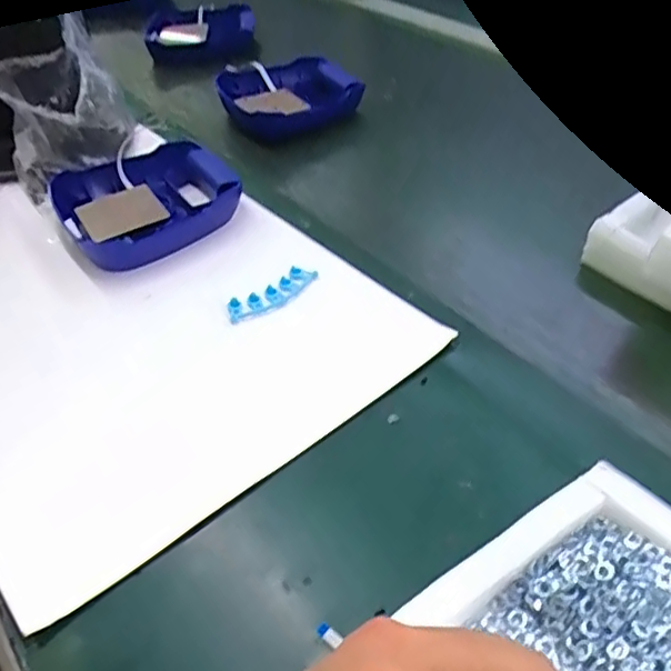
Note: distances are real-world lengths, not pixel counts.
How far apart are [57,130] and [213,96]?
0.852 ft

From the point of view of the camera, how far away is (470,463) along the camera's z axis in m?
0.451

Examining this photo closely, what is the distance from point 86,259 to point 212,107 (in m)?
0.373

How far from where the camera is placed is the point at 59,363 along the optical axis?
1.250 m

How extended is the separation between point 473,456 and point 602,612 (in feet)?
0.441

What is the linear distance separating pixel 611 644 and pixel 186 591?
0.251 m

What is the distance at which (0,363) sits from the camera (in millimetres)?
1236

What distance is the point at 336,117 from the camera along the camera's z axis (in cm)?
87.8

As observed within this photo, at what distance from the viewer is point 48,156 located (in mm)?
714

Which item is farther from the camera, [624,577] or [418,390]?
[418,390]

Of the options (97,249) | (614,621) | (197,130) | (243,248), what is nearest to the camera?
(614,621)

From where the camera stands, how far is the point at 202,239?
0.673m

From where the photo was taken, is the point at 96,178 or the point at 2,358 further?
the point at 2,358

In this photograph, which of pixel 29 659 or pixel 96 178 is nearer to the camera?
pixel 29 659

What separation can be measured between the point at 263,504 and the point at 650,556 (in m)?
0.240

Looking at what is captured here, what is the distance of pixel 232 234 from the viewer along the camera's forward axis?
2.251 ft

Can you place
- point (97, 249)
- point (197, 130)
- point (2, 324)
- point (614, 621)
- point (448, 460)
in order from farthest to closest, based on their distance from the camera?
point (2, 324), point (197, 130), point (97, 249), point (448, 460), point (614, 621)

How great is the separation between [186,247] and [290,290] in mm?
139

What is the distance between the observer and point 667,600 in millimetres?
345

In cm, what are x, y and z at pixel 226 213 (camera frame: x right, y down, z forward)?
(-11.6, -12.9, 68.4)

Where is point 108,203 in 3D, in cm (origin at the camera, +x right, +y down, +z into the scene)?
(-24.0, -13.9, 67.9)

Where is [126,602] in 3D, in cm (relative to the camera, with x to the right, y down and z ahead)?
(-13.1, 16.7, 40.2)

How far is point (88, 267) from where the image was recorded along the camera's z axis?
0.662 m
